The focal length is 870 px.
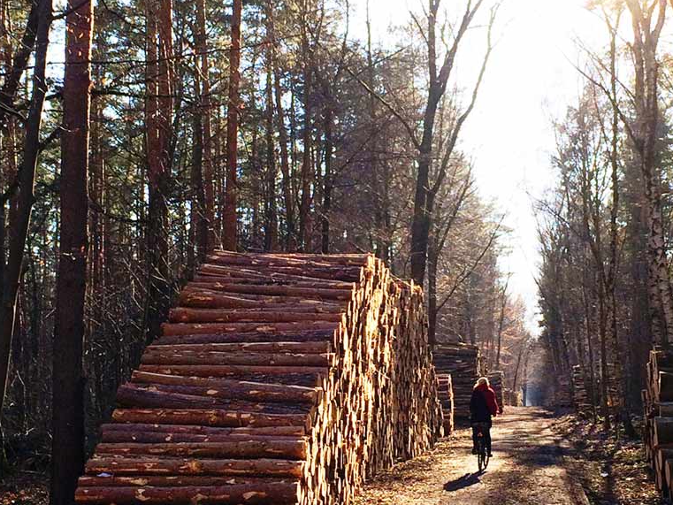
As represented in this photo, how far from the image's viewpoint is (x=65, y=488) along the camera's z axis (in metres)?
10.8

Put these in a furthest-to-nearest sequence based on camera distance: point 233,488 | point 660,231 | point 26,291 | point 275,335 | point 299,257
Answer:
point 26,291 > point 660,231 > point 299,257 > point 275,335 > point 233,488

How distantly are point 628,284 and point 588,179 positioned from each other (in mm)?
14600

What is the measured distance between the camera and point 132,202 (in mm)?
19717

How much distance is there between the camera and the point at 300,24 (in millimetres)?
24297

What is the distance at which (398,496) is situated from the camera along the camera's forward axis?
43.5 ft

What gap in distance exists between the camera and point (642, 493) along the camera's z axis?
12885mm

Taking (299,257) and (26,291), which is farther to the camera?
(26,291)

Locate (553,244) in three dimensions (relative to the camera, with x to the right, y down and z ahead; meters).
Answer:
(11.44, -0.42, 45.16)

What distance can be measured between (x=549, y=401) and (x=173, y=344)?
228 ft

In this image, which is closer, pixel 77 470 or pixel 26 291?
pixel 77 470

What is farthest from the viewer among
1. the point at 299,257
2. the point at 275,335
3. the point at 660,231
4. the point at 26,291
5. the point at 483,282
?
the point at 483,282

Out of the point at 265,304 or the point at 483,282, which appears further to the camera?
the point at 483,282

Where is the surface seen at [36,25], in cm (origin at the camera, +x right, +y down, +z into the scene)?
(-357, -272, 1066)

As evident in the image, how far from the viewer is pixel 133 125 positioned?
1905cm

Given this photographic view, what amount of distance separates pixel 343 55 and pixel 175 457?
17.1 meters

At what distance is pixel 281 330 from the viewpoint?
38.5 ft

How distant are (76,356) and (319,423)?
10.1 ft

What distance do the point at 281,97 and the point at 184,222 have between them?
9.79 m

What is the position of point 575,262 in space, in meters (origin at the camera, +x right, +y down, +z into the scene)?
(12.32, 0.50, 44.10)

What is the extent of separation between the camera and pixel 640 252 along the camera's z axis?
3334cm

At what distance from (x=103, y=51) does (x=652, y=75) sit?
1192 cm

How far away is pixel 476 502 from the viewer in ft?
39.6
